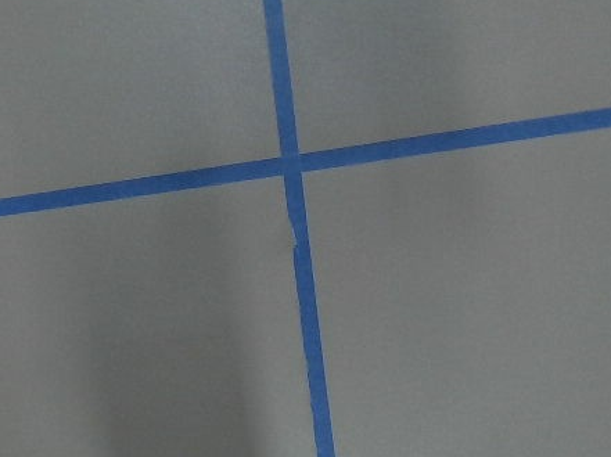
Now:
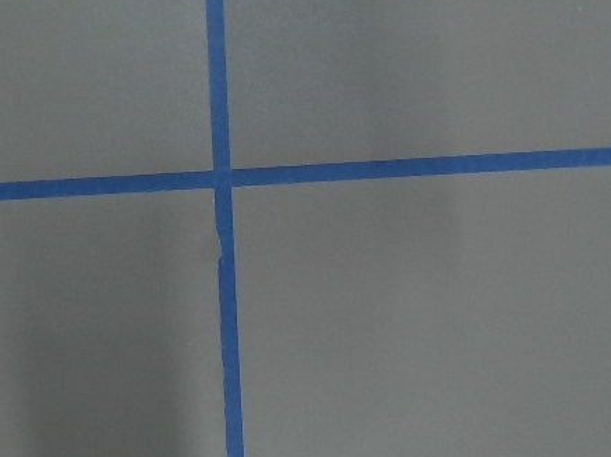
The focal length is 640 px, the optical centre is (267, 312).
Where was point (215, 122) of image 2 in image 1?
[279, 106]
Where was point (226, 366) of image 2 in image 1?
[309, 358]
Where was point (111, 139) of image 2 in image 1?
[174, 134]
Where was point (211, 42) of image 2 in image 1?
[269, 22]
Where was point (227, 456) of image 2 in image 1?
[317, 450]
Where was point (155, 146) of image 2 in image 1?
[219, 137]
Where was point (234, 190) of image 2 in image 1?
[304, 175]
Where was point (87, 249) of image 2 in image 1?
[159, 249]
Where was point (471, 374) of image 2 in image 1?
[571, 350]
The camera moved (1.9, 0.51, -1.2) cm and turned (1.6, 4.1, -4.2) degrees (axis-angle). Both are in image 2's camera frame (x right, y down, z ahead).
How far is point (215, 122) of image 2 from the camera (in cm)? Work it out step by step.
Same point in image 1: (279, 106)
Lens distortion: small
With the camera's turn undone = (279, 106) rotated by (-1.6, -4.1, 4.2) degrees = (248, 125)
Parallax in x = 248 - 215 = 33 px
Pixels from centre = 248 - 267 = -19 px
Depth = (focal length × move right - pixels from centre × move ahead) / parallax = (640 × 1.9 - (-19) × (-1.2)) / 33 = (1216 - 22.8) / 33 = 1193.2 / 33 = 36.2 cm
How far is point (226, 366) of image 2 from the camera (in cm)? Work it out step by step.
Same point in image 1: (309, 358)
Lens distortion: small
With the camera's turn undone = (309, 358) rotated by (-1.6, -4.1, 4.2) degrees = (259, 377)
Parallax in x = 259 - 226 = 33 px
Pixels from centre = 259 - 267 = -8 px
Depth = (focal length × move right - pixels from centre × move ahead) / parallax = (640 × 1.9 - (-8) × (-1.2)) / 33 = (1216 - 9.6) / 33 = 1206.4 / 33 = 36.6 cm
